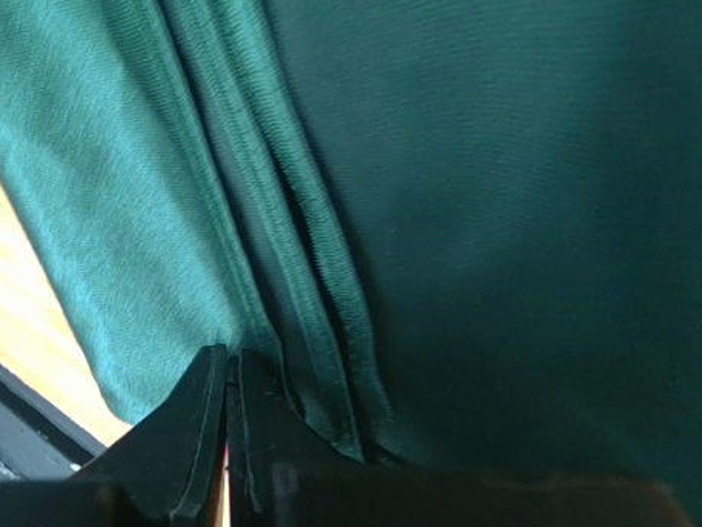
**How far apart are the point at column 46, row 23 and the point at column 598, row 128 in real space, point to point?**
It comes to 10.0 centimetres.

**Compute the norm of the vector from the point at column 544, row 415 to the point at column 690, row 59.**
I'd say 5.6 centimetres.

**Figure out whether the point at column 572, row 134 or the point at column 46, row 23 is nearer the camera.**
The point at column 572, row 134 sits closer.

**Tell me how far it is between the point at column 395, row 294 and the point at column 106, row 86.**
Somewhere around 6.7 centimetres.

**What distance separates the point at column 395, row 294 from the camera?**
It's roughly 11.2 centimetres from the lens.

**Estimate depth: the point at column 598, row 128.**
Around 8.1 centimetres.

